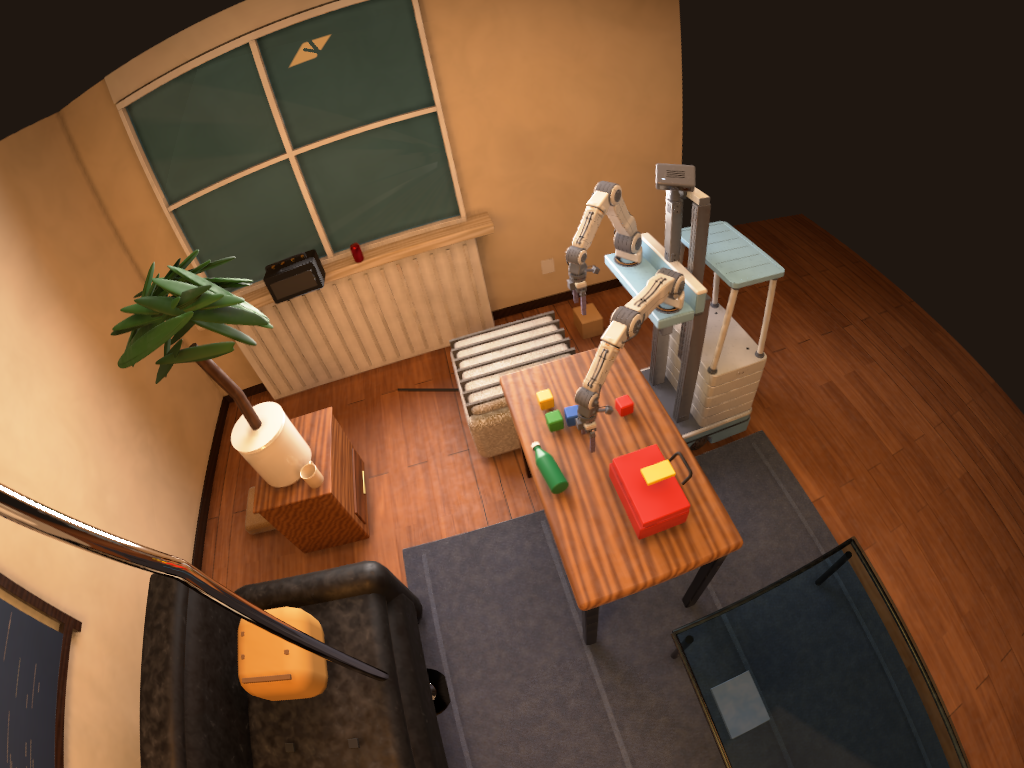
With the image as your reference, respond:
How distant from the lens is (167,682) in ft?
3.378

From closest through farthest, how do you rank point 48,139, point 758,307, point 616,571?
point 616,571
point 48,139
point 758,307

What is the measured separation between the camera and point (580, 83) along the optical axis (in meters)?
2.485

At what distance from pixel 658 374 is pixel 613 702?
174.5 cm

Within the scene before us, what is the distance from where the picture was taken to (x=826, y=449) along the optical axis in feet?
7.718

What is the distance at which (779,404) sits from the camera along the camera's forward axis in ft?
8.673

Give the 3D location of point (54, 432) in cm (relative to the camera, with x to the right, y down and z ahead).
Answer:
(-223.7, 23.7, 148.4)

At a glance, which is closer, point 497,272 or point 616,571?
point 616,571

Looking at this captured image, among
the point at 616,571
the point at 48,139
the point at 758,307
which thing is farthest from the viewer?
the point at 758,307

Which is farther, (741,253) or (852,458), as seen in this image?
(852,458)

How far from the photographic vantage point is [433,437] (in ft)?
9.506

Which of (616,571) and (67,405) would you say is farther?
(67,405)

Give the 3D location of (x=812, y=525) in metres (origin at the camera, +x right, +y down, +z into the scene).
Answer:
(1.598, 0.752, 2.042)

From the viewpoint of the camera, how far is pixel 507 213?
3024mm

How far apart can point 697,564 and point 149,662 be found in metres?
1.937

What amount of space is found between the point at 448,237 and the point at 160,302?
1842 millimetres

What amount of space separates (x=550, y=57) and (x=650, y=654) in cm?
326.0

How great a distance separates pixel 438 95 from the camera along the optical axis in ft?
7.533

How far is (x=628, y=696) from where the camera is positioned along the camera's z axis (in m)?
1.677

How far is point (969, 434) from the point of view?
2.126 metres

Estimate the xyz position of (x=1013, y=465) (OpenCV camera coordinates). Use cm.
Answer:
(351.5, 57.1, 185.5)

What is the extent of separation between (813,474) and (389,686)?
95.12 inches

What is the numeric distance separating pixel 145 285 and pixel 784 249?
479.3 centimetres
